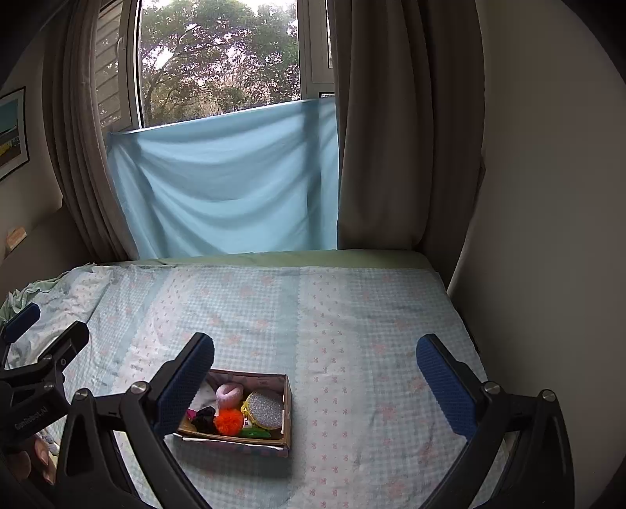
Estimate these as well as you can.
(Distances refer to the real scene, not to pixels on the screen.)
[INFO] dist the spot at (304, 246) to the spot at (451, 289): 79.6 centimetres
[INFO] the spot at (390, 231) distance from the spot at (363, 277): 24.3 centimetres
[INFO] closest to lens, the spot at (370, 300) or the spot at (304, 246): The spot at (370, 300)
[INFO] dist the spot at (257, 130) to the spot at (370, 300): 84.8 centimetres
[INFO] depth to the spot at (363, 277): 87.7 centimetres
[INFO] camera-to-spot at (257, 130) distance: 91.3 centimetres
[INFO] camera range to the spot at (390, 231): 95.6 centimetres
